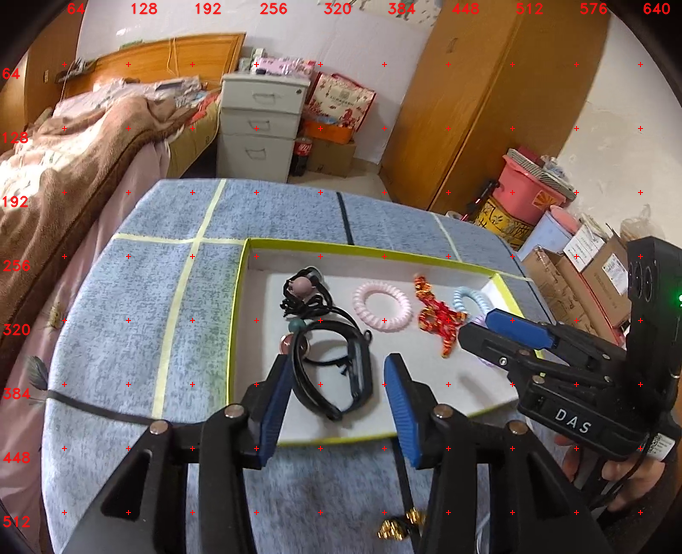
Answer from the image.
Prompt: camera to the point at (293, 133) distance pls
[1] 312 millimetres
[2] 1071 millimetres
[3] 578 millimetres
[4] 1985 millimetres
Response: [2] 1071 millimetres

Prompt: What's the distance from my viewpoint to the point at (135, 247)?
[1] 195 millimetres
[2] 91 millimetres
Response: [1] 195 millimetres

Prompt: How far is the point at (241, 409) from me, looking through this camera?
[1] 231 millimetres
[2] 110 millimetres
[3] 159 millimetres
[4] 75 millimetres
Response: [4] 75 millimetres

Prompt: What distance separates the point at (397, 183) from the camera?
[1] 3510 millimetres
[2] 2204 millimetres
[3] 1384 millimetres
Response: [3] 1384 millimetres

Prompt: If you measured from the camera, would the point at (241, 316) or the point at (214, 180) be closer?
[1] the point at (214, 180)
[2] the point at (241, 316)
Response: [2] the point at (241, 316)

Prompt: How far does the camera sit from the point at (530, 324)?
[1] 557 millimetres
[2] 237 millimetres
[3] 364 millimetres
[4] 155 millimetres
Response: [4] 155 millimetres

